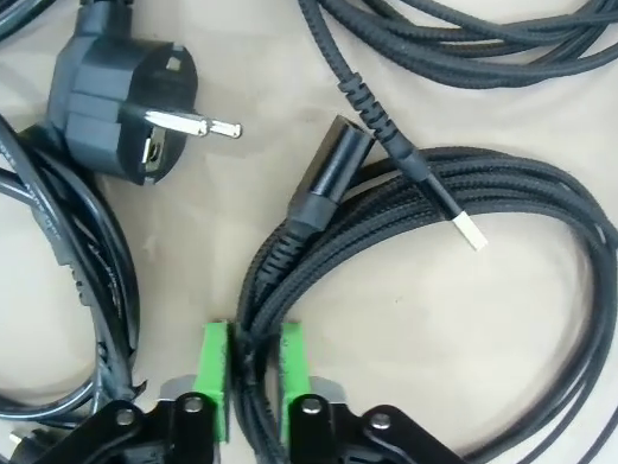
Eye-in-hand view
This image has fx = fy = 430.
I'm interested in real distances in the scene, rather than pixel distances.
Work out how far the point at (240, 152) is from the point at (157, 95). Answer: 1.5 inches
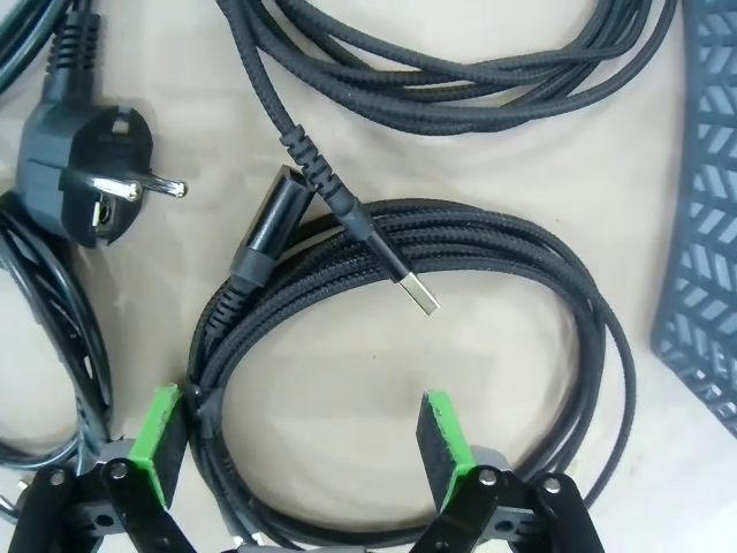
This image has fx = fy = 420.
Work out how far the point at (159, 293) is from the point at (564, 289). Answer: 5.3 inches
